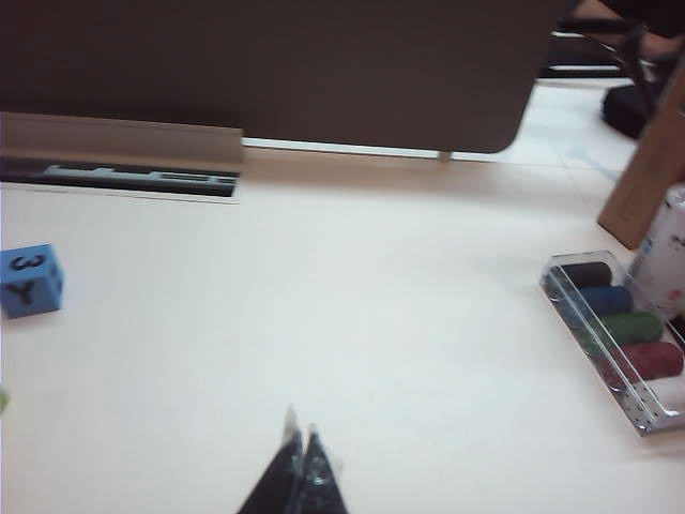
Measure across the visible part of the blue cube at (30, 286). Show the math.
True span: about 7.0 cm
Endpoints: (25, 248), (35, 314)
Span in the image = sqrt((35 - 25)^2 + (314 - 248)^2) = 67 px
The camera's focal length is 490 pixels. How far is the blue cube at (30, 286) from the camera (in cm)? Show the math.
Distance = focal length * true span / span in the image = 490 * 7.0 / 67 = 51.2 cm
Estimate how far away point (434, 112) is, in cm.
72.4
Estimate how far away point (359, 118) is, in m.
0.733
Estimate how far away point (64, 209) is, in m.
0.641
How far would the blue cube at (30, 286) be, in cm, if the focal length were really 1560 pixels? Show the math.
Distance = focal length * true span / span in the image = 1560 * 7.0 / 67 = 163.0 cm
